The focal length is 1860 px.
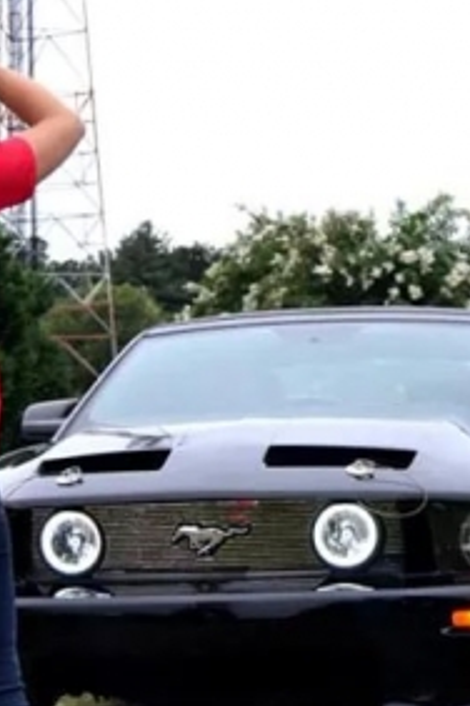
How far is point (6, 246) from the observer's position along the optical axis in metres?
28.9

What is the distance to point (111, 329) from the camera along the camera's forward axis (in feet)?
175

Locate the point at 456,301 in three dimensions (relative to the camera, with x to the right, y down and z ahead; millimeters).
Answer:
(4207, -974, 35464)

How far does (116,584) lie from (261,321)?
2002 millimetres

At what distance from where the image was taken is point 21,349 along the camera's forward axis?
91.0ft

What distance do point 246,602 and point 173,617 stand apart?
19cm

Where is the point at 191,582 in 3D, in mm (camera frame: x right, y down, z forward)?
(-115, 603, 4893)

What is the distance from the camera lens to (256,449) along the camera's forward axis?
5.13 meters

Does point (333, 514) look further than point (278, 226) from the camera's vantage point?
No

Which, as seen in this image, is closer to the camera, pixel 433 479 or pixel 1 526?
pixel 1 526

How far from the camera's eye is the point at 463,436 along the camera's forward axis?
5348mm

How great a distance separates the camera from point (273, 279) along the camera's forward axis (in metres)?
36.7

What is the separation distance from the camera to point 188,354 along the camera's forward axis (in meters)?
6.55

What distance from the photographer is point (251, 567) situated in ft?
16.1

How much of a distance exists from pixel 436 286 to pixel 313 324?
2904 centimetres

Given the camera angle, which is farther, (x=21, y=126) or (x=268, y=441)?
(x=268, y=441)

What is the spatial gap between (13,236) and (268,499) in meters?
25.9

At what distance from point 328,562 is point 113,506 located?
1.99 ft

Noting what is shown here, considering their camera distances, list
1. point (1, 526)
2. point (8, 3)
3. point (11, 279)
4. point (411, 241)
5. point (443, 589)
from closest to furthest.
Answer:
point (1, 526)
point (443, 589)
point (11, 279)
point (411, 241)
point (8, 3)

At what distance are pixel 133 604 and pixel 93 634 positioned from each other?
14 cm

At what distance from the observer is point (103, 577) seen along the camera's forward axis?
16.3ft

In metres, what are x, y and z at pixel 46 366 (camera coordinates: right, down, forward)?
(-2.96, 0.22, 29.06)

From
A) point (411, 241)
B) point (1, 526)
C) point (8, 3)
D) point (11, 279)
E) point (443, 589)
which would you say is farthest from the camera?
point (8, 3)
